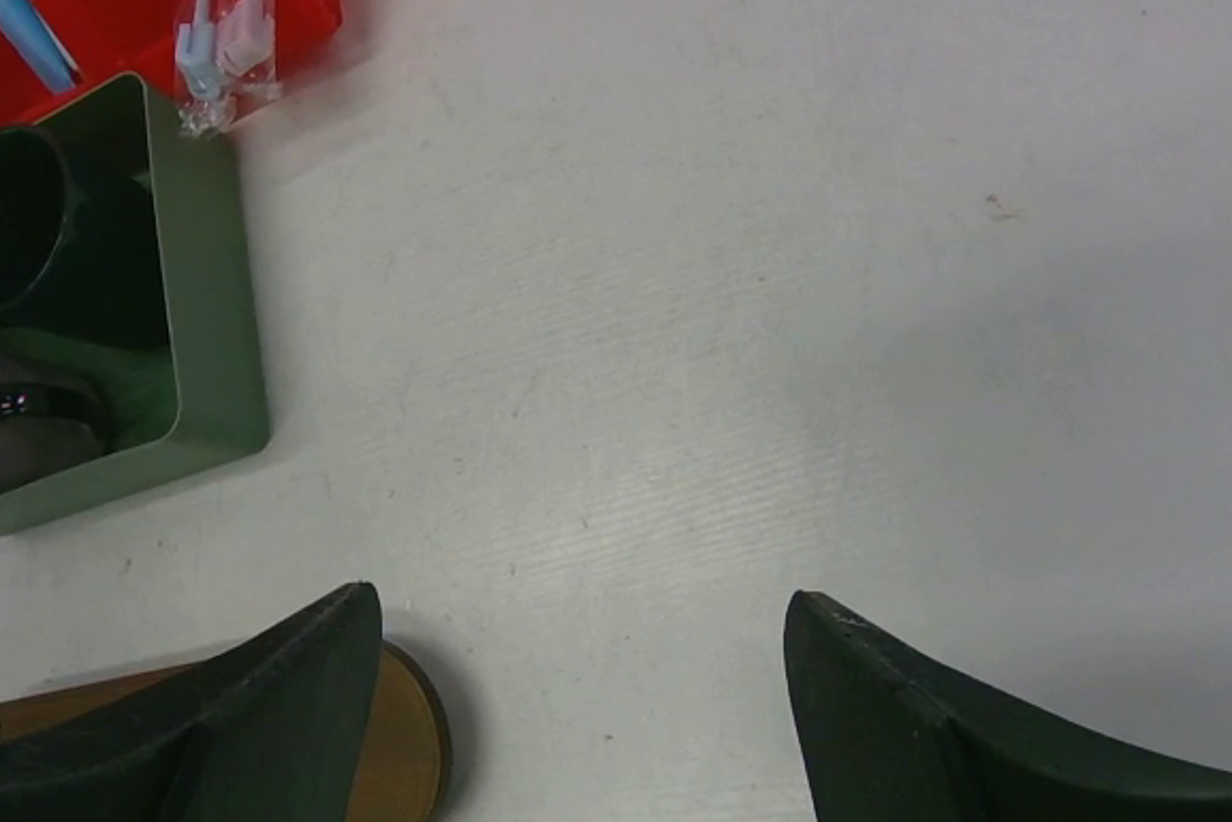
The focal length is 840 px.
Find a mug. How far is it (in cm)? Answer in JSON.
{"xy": [13, 233], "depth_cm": 41.5}
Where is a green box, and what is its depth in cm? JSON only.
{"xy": [188, 400], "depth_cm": 38.0}
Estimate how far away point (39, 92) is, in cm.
48.0
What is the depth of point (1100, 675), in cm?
28.2
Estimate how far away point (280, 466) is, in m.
0.412
